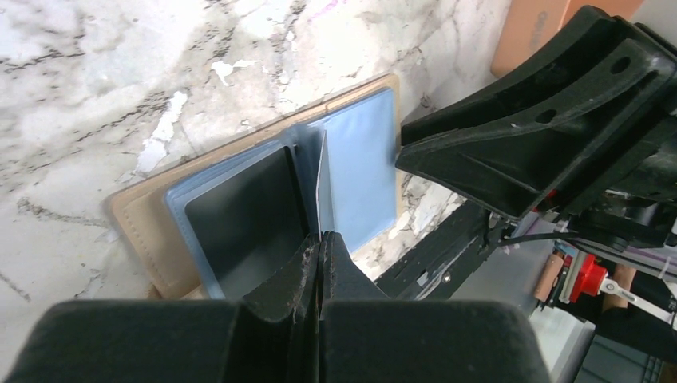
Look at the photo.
sensor-to-point [432, 163] distance	202 millimetres.
range point [297, 50] to point [94, 159]	91 millimetres.
farther from viewpoint point [233, 282] vs point [94, 159]	Point [233, 282].
depth of point [422, 38]	214 millimetres.
